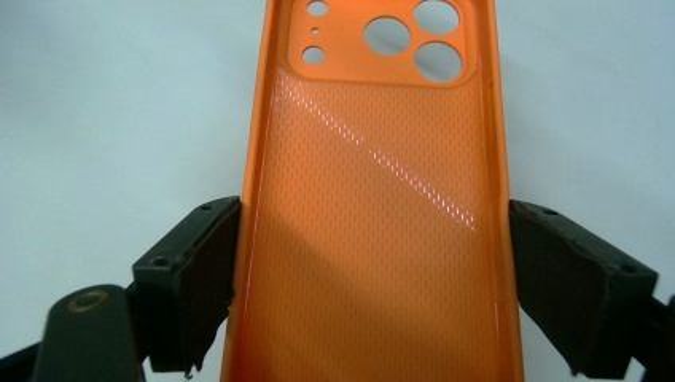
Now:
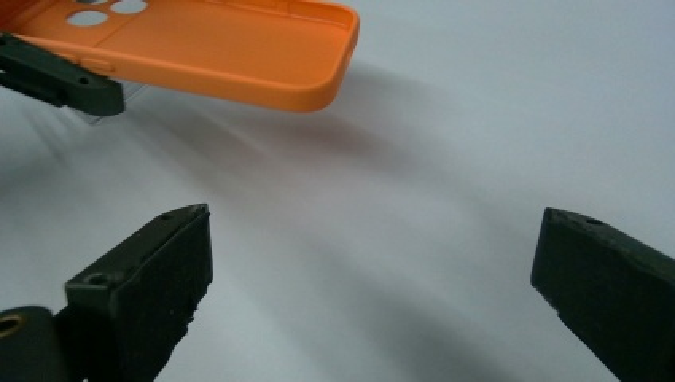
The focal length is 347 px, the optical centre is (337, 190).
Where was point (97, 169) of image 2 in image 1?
out of view
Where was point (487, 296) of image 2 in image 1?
hidden
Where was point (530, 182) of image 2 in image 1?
[213, 168]
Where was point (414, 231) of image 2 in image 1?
[88, 215]
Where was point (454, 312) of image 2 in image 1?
hidden
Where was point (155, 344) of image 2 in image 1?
on the gripper
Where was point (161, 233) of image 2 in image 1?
on the gripper
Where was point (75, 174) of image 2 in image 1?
out of view
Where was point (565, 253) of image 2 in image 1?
on the gripper
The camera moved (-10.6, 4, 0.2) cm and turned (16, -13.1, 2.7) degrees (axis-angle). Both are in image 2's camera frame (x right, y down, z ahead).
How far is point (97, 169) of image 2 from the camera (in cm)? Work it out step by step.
In image 1: out of view, so can't triangulate
Estimated depth: about 24.7 cm
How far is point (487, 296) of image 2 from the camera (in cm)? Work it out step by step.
In image 1: hidden, so can't triangulate
Estimated depth: about 13.6 cm
